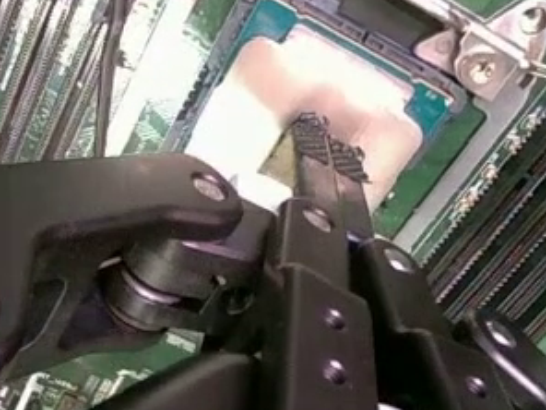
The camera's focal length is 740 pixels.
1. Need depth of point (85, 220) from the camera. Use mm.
About 92 millimeters from the camera.
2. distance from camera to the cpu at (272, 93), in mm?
149 millimeters from the camera.
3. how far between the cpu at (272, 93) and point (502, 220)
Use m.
About 0.064 meters.
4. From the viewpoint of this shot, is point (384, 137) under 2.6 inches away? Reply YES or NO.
NO
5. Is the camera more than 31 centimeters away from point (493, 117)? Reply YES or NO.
NO
